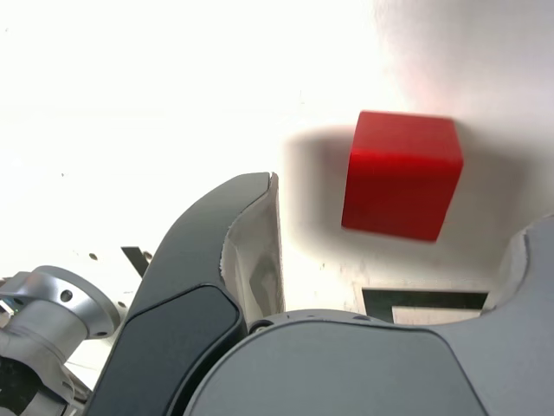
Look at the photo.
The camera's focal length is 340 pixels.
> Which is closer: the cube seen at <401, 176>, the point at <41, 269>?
cube seen at <401, 176>
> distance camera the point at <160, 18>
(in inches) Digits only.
6.3
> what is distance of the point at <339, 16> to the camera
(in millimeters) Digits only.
139
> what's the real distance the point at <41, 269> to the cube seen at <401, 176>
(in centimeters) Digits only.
35.8
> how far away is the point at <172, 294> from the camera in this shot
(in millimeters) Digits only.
73
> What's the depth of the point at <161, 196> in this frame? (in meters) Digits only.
0.232
